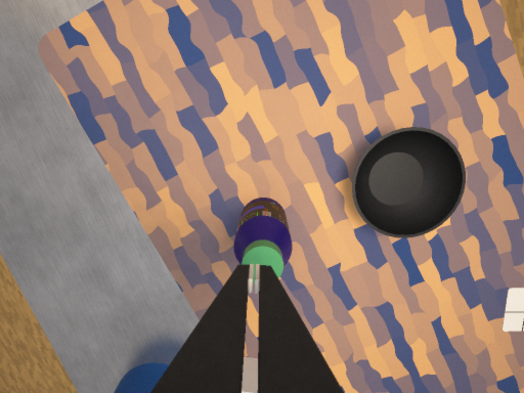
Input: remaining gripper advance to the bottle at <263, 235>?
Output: Roughly 2.7 in ahead of the tips.
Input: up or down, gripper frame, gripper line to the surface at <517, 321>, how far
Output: Target offset 5.8 in down.
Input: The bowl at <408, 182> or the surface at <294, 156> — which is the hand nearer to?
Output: It would be the surface at <294, 156>.
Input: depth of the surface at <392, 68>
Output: Roughly 12.2 in from the viewpoint.
